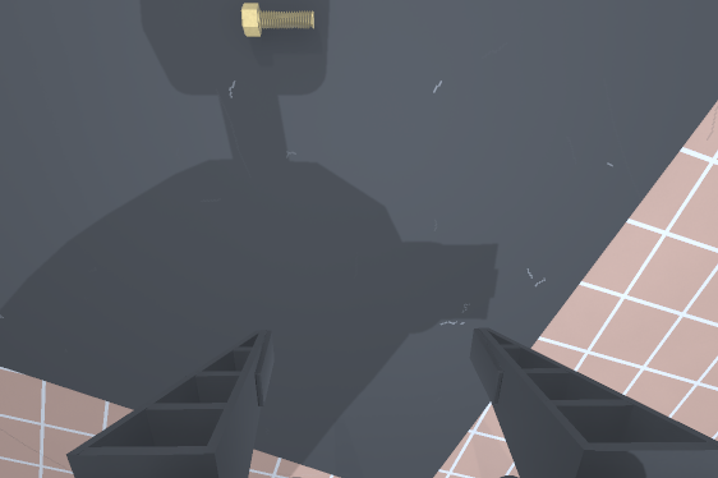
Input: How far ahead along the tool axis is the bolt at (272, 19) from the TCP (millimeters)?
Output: Approximately 48 millimeters.
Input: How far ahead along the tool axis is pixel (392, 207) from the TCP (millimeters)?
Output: Approximately 53 millimeters.
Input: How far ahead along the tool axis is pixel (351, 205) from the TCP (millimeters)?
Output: Approximately 53 millimeters.
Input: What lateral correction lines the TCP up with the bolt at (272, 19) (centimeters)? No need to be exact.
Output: 3 centimeters to the left to line up with the bolt at (272, 19).
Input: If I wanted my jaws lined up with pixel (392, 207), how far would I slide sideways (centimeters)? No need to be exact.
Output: 1 centimeter to the right, roughly.
